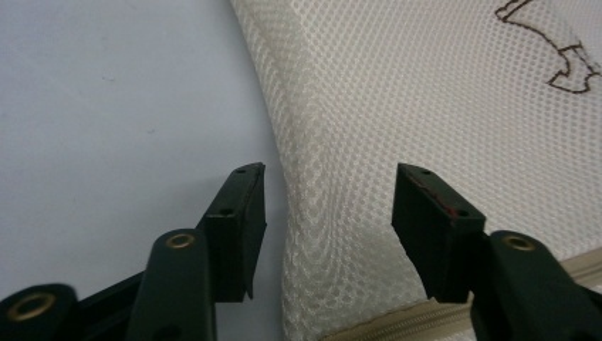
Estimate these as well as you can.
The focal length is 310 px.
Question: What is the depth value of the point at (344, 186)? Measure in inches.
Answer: It's about 4.5 inches away.

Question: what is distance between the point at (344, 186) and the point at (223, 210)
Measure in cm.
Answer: They're about 5.5 centimeters apart.

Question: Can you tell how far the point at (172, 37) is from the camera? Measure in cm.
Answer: The depth is 14.8 centimeters.

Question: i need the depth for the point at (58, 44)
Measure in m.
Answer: Depth: 0.133 meters.

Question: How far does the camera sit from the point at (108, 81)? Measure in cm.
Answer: Somewhere near 13.0 centimeters.

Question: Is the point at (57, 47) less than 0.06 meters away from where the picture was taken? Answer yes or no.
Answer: No.

